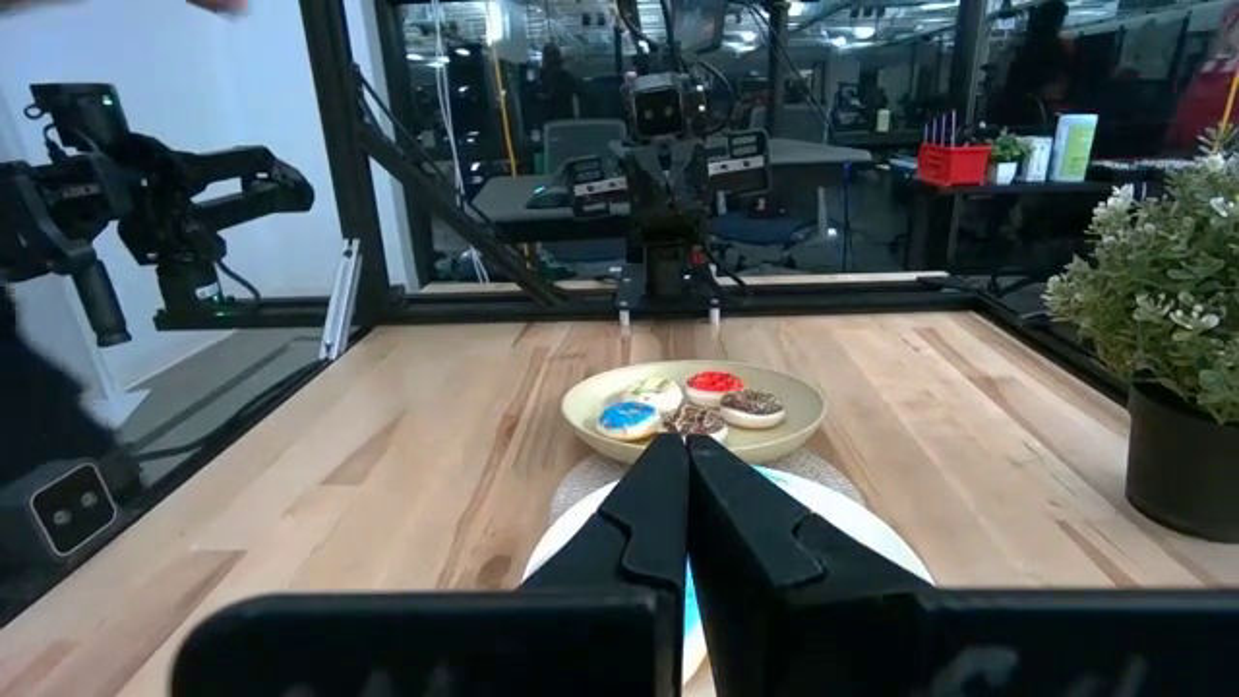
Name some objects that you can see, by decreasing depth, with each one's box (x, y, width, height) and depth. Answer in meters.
1. red plastic basket: [918, 143, 73, 43]; 2.442 m
2. small potted plant: [989, 128, 41, 58]; 2.375 m
3. frosted donut: [685, 372, 60, 37]; 0.519 m
4. frosted donut: [621, 376, 62, 38]; 0.512 m
5. frosted donut: [720, 389, 66, 41]; 0.484 m
6. beige bowl: [561, 360, 266, 105]; 0.473 m
7. frosted donut: [596, 401, 64, 40]; 0.463 m
8. gray round placemat: [550, 449, 315, 72]; 0.442 m
9. potted green plant: [1045, 132, 194, 410]; 0.320 m

